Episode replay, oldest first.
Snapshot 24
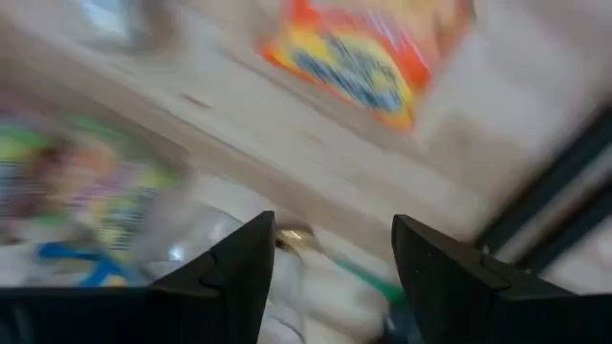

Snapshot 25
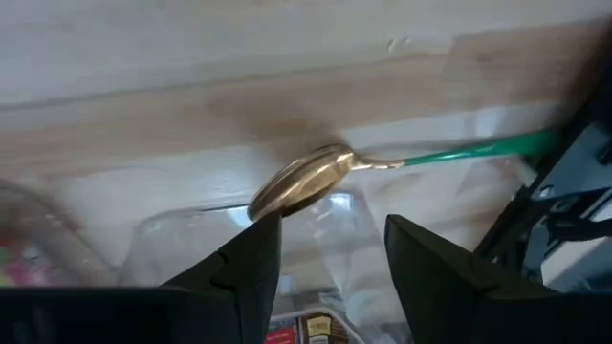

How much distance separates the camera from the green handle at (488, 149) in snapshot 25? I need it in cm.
19.5
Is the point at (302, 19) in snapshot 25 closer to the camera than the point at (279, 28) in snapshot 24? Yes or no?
yes
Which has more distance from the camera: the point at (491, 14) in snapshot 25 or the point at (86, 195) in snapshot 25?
point at (86, 195) in snapshot 25
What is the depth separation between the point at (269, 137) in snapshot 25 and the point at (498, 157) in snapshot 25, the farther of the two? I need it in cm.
5.1
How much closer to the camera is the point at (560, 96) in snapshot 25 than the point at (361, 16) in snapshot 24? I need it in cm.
6.1
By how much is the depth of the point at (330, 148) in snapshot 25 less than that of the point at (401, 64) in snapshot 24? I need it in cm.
8.1
